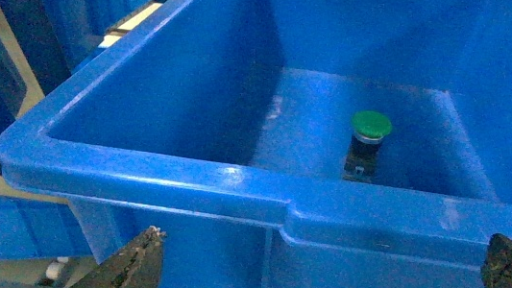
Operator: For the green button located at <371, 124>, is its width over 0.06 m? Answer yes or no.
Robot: no
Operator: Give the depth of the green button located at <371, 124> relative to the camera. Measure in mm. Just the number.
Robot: 363
